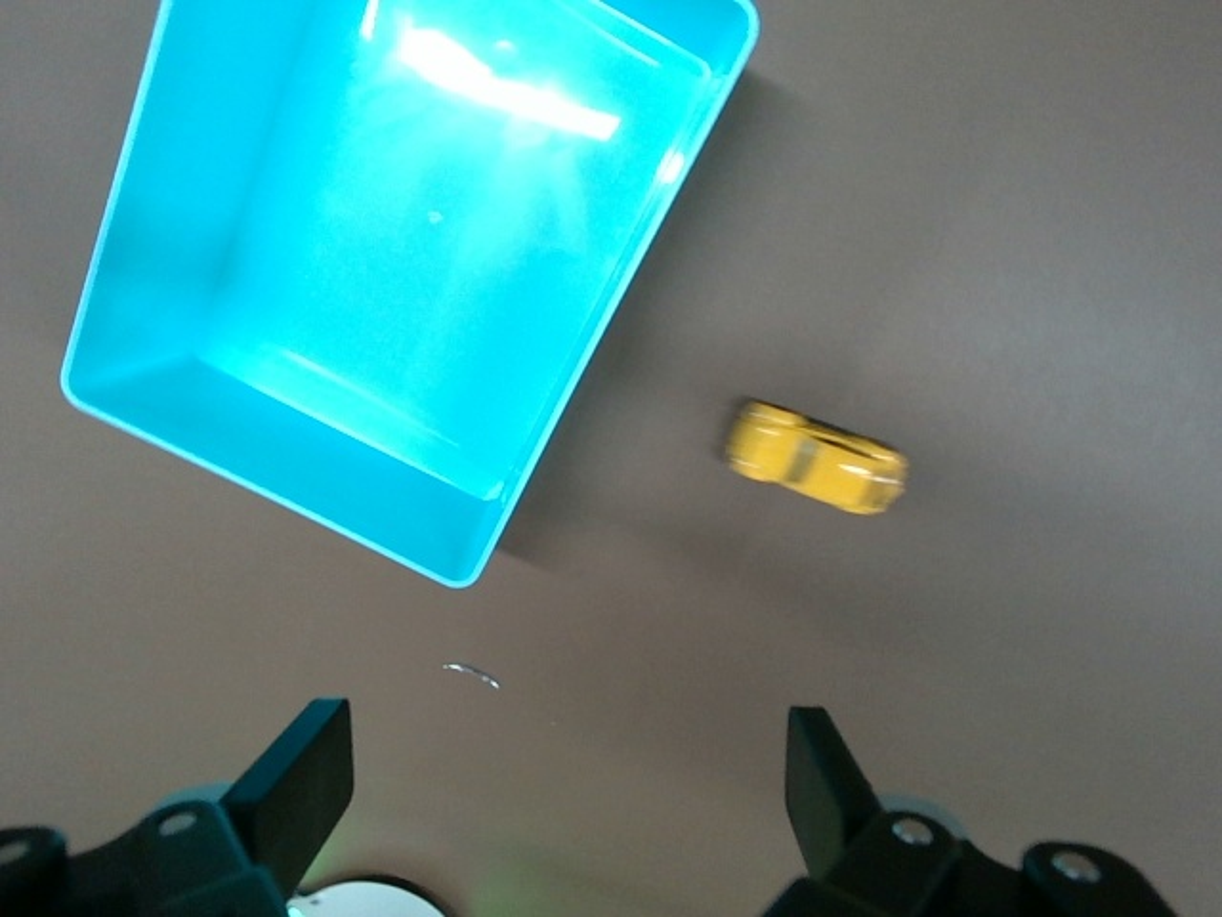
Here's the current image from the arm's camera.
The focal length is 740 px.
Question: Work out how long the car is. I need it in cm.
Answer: 11.2

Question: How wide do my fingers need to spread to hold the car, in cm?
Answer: 4.7

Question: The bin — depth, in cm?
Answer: 45.8

